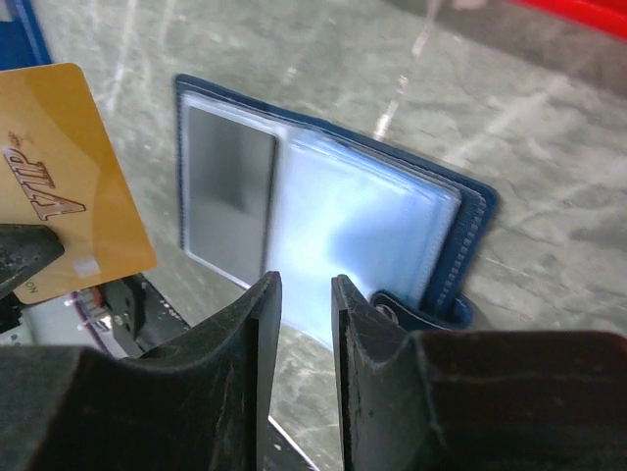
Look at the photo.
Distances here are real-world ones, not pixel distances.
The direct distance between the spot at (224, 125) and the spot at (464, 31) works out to 4.8 in.
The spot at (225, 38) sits 7.0 in from the camera.
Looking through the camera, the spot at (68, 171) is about 5.4 in away.
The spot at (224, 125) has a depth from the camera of 7.7 in.
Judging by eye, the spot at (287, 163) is 6.9 in from the camera.
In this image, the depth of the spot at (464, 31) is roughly 4.6 in.
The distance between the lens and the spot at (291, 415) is 9.6 in.
